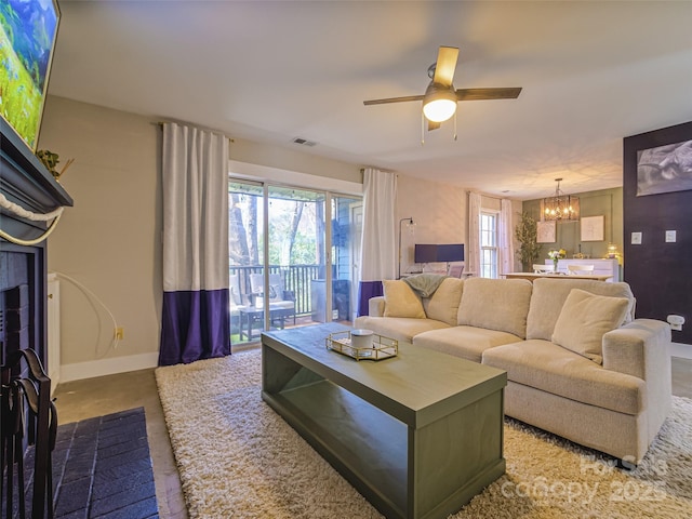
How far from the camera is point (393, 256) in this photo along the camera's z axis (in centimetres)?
511

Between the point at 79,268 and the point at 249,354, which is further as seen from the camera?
the point at 249,354

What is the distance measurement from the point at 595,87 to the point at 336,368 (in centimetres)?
300

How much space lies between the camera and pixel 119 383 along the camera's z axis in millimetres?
2750

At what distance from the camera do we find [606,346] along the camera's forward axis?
5.73 feet

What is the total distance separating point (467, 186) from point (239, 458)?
605 cm

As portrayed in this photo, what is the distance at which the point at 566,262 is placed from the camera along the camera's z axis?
6.69 metres

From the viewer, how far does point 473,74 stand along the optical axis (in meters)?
2.41

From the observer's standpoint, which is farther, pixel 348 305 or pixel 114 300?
pixel 348 305

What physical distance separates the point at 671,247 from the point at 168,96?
17.2 ft

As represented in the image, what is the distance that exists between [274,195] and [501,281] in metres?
2.80

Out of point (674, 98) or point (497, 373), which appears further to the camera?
point (674, 98)

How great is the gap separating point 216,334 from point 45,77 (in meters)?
2.48

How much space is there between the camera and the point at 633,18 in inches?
72.7

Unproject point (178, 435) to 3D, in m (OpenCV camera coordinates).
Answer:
(-0.98, 1.03, 1.89)

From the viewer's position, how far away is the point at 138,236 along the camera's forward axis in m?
3.12

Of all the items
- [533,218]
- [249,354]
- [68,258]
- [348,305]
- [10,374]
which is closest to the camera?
[10,374]

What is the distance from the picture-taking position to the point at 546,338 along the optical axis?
234 centimetres

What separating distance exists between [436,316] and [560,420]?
1536 millimetres

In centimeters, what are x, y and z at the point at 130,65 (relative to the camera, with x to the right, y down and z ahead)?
(-154, -138, 229)

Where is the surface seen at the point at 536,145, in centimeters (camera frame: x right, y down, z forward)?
(236, -141, 398)

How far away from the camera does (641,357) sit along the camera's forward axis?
163 centimetres

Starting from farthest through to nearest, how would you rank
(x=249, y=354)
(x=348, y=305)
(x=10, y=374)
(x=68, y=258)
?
(x=348, y=305)
(x=249, y=354)
(x=68, y=258)
(x=10, y=374)
